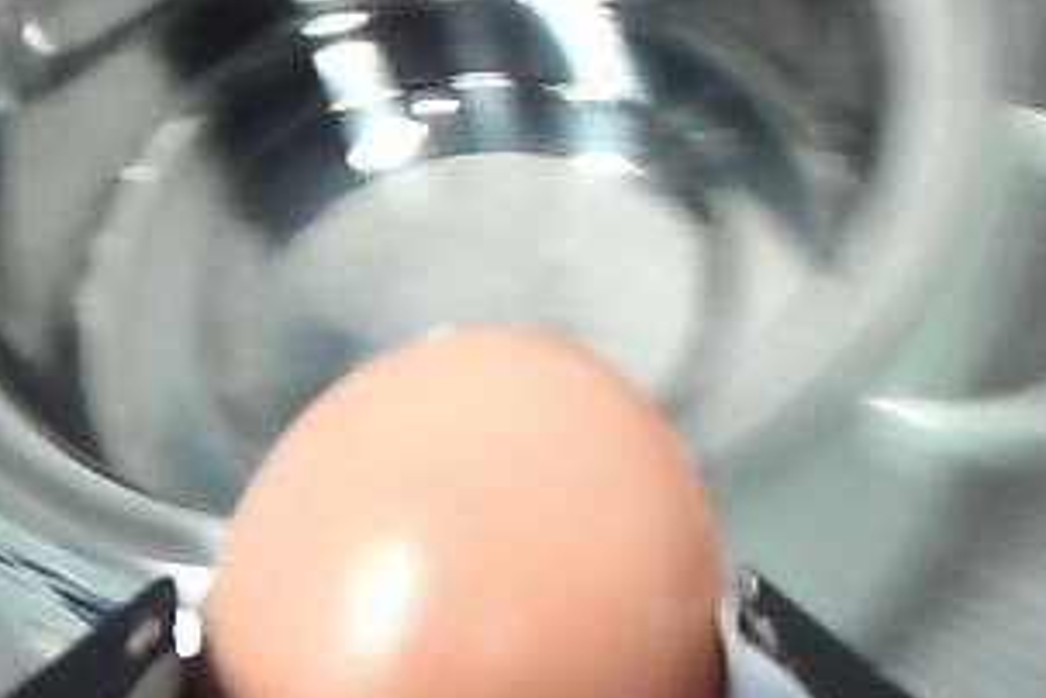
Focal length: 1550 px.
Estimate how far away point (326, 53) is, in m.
0.439
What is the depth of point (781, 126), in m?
0.380
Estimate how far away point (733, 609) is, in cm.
12.3
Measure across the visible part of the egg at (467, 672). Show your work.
True span ~ 4.0 cm
Edges: (198, 672), (719, 672)
Span in the image = 719 - 198 = 521 px
